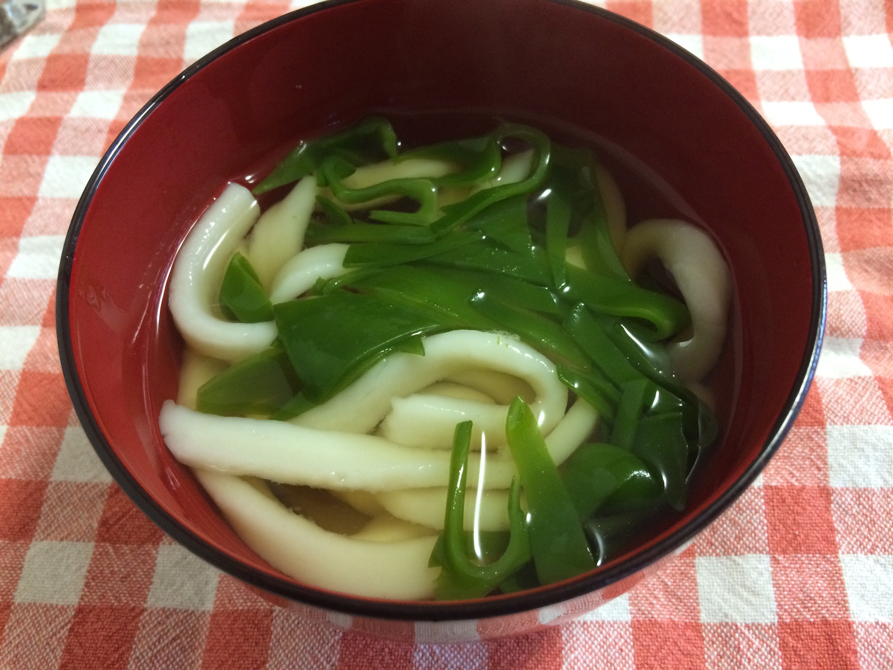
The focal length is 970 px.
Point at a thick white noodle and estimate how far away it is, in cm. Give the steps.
Location: (336, 450)
Edges: (165, 443), (565, 457)
Apparent size = sqrt((565 - 165)^2 + (457 - 443)^2) = 400 px
Actual size: about 5.8 cm
Depth = focal length * actual size / apparent size = 970 * 5.8 / 400 = 14.1 cm
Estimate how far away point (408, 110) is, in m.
0.180
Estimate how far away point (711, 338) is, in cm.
15.3
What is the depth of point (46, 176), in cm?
19.7
